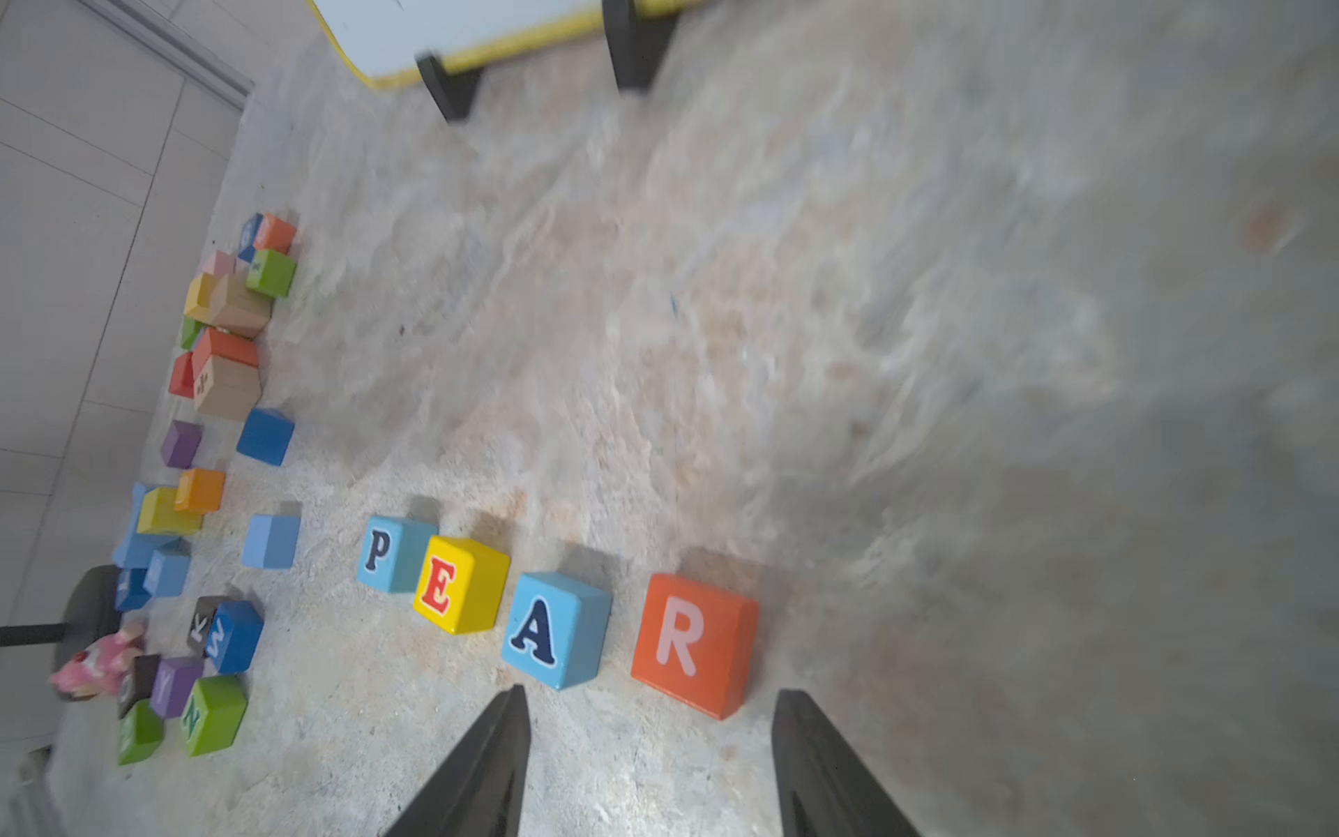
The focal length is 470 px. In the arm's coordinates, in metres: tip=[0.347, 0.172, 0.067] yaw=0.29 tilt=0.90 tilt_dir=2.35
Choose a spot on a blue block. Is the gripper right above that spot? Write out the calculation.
Blue block: at (267, 431)
Spot straight below the gripper: (723, 686)
Offset right in the image ≈ -0.325 m
Offset up in the image ≈ 0.122 m
Image right, in the arm's axes = (cos(yaw), sin(yaw)) = (cos(0.29), sin(0.29)) = (0.958, 0.286)
Image up, in the arm's axes = (-sin(yaw), cos(yaw)) = (-0.286, 0.958)
Move = offset right × image right + offset up × image up = -0.325 × (0.958, 0.286) + 0.122 × (-0.286, 0.958) = (-0.346, 0.024) m
Target = tip + move = (0.347, 0.172) + (-0.346, 0.024) = (0.001, 0.196) m
Distance to move = √((-0.346)² + 0.024²) = 0.347 m
Lined up (within 0.02 m)? 0.347 ≥ 0.02, so no
